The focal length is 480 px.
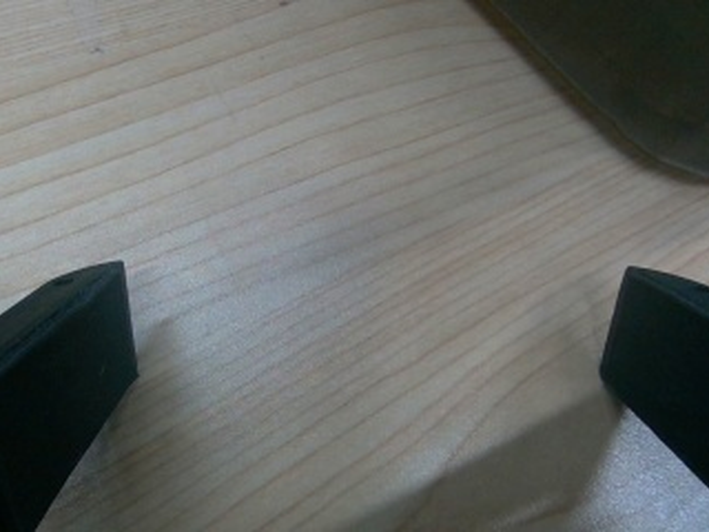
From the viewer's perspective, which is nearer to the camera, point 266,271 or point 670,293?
point 670,293

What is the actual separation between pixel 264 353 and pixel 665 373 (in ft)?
0.226

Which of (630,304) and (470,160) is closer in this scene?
(630,304)

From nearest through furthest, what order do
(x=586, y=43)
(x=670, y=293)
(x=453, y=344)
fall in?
(x=670, y=293)
(x=453, y=344)
(x=586, y=43)

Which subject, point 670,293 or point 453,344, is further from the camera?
point 453,344

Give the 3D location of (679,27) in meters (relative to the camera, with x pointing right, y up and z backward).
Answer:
(0.074, 0.055, -0.114)

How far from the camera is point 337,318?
0.101 meters

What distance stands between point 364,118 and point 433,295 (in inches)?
1.97

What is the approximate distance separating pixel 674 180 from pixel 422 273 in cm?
7.0

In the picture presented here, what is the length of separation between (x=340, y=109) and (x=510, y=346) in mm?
71

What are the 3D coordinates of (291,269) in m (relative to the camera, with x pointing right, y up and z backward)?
(-0.014, -0.001, -0.105)

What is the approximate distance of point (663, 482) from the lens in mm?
94

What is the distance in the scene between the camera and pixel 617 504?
0.299 feet

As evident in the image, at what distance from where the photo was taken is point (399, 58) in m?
0.133

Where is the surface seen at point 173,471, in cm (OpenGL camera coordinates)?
(-3.3, -3.8, -8.6)

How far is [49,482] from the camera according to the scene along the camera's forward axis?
0.062 metres

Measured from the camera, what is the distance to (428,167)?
11.9cm

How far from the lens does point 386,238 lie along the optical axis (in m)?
0.110

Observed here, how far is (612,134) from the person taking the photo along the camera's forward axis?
0.128 metres

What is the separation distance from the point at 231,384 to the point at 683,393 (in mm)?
75

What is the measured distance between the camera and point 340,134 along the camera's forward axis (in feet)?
0.397

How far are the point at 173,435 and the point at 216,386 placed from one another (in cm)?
1.2

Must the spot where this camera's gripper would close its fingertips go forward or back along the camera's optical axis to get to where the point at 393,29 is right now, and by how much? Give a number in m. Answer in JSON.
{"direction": "forward", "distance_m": 0.024}

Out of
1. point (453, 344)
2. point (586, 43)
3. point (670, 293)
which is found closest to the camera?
point (670, 293)

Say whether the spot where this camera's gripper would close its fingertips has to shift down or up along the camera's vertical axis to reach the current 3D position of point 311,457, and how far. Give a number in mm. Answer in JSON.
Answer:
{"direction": "down", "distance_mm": 29}

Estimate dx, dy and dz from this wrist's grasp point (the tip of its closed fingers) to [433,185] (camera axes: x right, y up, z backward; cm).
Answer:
(1.6, 2.6, -0.4)

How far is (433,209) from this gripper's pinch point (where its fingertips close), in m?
0.025
